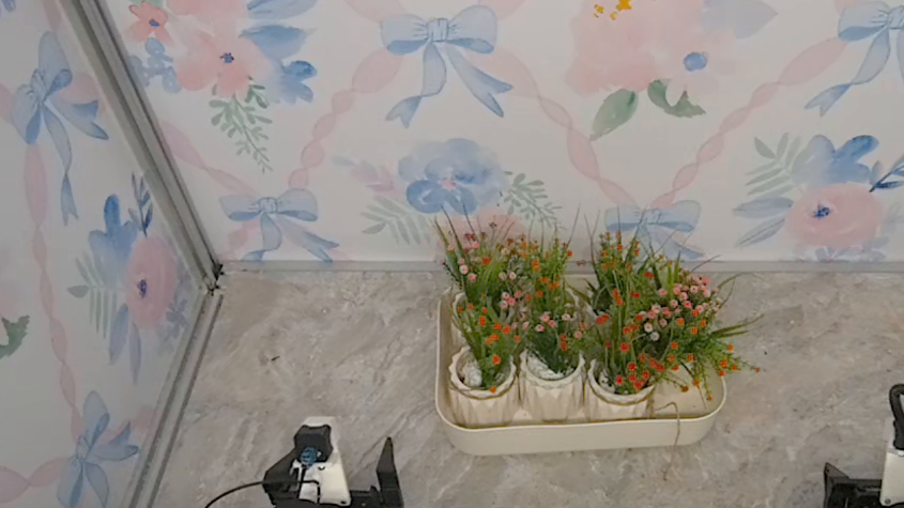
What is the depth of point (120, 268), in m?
1.032
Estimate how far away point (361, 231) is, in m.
1.224
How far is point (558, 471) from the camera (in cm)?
101.3
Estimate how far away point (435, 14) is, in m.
0.964
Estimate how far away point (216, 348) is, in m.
1.144
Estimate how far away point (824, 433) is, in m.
1.051
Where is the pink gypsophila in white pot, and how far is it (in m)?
(481, 264), 1.001 m
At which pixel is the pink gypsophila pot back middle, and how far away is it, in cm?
(554, 359), 101.7 cm
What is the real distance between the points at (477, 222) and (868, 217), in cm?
58.9
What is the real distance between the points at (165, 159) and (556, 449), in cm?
66.3
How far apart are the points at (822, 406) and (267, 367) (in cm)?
76.4
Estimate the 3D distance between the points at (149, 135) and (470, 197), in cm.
43.4
